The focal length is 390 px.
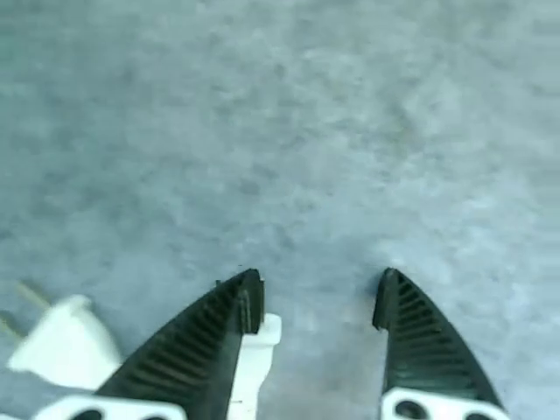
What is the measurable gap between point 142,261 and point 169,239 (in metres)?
0.011

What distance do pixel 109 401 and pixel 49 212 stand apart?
0.064m

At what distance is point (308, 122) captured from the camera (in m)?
0.114

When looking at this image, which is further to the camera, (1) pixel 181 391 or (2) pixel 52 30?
(2) pixel 52 30

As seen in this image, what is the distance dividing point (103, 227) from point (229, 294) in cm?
4.3

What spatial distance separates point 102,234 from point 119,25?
0.059 metres

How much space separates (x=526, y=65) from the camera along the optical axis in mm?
113

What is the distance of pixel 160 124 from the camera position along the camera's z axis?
0.370 feet

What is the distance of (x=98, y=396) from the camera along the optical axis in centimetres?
7.7

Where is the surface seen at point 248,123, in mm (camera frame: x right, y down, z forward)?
(-12, -25, 113)

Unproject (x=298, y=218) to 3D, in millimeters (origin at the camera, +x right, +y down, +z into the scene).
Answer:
(3, 2, 118)

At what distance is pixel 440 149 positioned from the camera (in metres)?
0.116

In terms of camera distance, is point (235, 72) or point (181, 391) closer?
point (181, 391)

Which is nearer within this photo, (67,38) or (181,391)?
(181,391)

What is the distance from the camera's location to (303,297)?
12.1 cm

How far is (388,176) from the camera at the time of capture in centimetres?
11.7

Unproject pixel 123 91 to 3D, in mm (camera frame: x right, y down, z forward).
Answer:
(-46, -33, 111)

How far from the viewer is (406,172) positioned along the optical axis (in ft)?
0.383

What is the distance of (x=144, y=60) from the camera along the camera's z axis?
110mm

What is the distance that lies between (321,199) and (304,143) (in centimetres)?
1.7

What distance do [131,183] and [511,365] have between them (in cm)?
13.1
